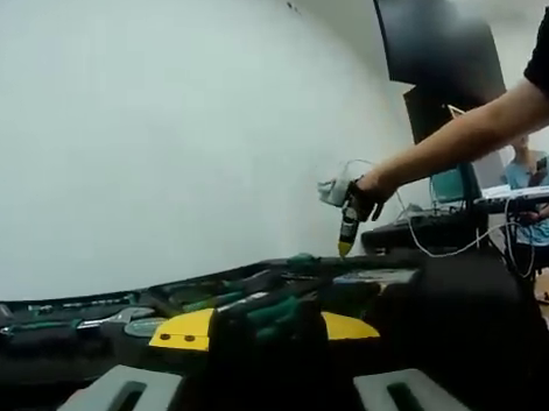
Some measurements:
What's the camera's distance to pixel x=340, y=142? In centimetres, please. 130.5 centimetres
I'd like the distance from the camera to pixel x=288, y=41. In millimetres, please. 1141 millimetres
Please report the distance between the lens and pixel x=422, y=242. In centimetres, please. 110.2 centimetres
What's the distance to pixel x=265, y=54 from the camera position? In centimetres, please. 99.4 centimetres
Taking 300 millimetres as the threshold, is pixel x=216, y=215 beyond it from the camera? yes
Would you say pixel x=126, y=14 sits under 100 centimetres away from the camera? yes
